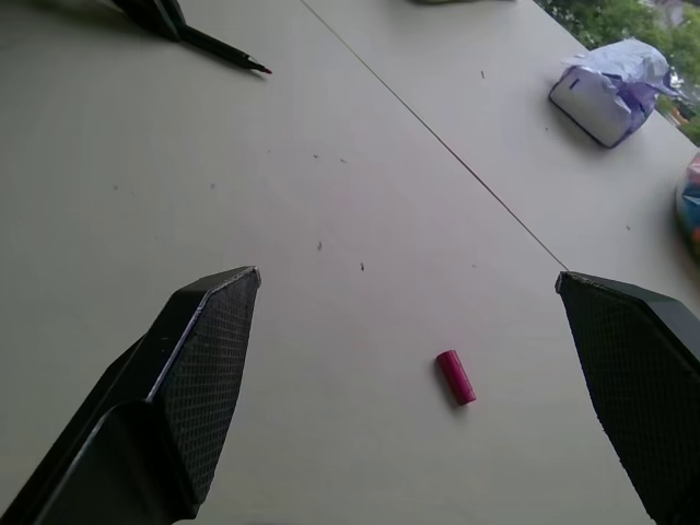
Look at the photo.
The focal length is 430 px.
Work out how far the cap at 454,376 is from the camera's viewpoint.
0.258 m

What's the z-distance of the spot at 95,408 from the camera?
0.057 m

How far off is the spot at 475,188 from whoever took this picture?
0.389 m

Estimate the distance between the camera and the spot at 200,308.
0.072 m

